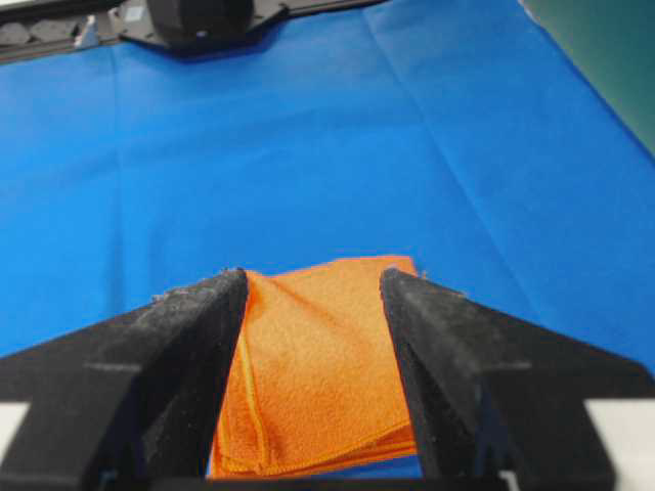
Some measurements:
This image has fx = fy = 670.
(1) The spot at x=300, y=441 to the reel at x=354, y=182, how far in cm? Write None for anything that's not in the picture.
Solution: None
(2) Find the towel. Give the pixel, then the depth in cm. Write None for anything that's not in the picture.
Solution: x=312, y=369, 41.0 cm
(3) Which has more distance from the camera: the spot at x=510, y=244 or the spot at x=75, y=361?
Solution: spot at x=510, y=244
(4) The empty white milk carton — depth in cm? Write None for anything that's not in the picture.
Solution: None
